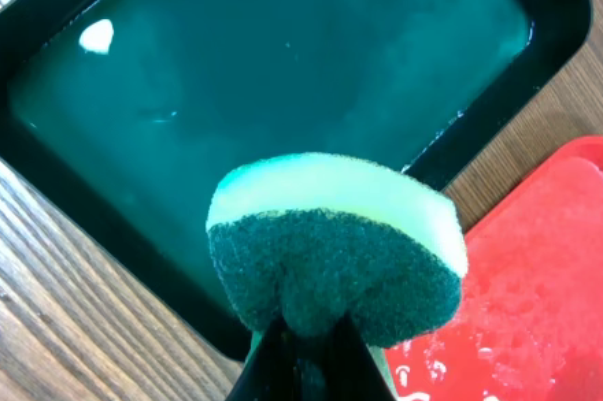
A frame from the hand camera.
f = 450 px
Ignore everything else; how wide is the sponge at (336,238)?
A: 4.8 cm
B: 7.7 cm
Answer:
A
